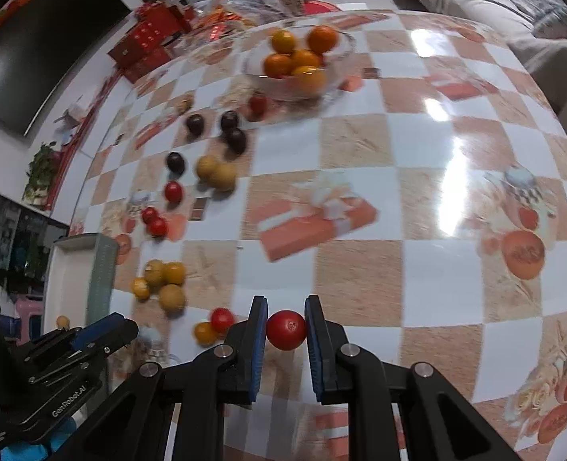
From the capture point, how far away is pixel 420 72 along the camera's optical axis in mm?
213

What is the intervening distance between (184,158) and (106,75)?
94.78 inches

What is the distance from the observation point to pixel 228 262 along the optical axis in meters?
0.21

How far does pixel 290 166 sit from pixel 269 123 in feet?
0.22

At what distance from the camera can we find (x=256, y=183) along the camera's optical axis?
0.23 m

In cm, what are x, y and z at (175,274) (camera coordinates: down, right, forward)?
(3.9, -9.8, 20.5)

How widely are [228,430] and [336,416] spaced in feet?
0.31

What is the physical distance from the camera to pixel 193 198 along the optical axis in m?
0.25

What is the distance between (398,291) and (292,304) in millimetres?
79

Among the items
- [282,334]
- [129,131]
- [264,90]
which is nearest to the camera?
[282,334]

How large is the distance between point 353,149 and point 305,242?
0.10 metres

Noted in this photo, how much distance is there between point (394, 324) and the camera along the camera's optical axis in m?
0.15

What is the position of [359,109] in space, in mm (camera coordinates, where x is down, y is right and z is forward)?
(-122, 76, 218)

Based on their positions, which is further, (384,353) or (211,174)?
(211,174)

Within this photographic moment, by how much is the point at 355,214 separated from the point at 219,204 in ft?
0.42

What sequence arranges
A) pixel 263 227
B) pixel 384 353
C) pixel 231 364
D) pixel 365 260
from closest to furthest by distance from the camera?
pixel 231 364 → pixel 384 353 → pixel 365 260 → pixel 263 227

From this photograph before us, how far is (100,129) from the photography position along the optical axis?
58.36 inches

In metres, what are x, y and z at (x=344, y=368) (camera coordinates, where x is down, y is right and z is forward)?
(0.042, 0.019, 0.065)

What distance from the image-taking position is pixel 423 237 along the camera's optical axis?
16.2cm

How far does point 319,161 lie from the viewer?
21.2cm

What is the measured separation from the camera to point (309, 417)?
0.14 m

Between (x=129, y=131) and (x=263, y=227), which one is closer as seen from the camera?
(x=263, y=227)

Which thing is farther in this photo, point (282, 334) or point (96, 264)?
point (96, 264)
